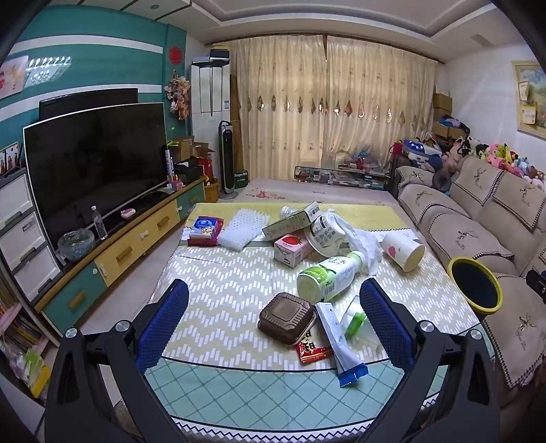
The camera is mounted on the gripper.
Q1. Would you say the red packet @ 312,353 or the white-green bottle @ 329,277 is farther from the camera?
A1. The white-green bottle.

Q2. Does the cloth-covered table @ 218,283 sit beyond the 0.8 meters mark from the camera?
A2. No.

Q3. What distance separates the blue-white wrapper @ 338,341 from the camera?
A3. 0.234 meters.

Q4. Can you tell me which is farther away, the TV @ 96,164 or the pink carton @ 292,249?
A4. The TV.

Q5. How much more distant from the viewpoint is the surface at 133,196 than the tipped paper cup @ 403,251?
A5. 1.223 meters.

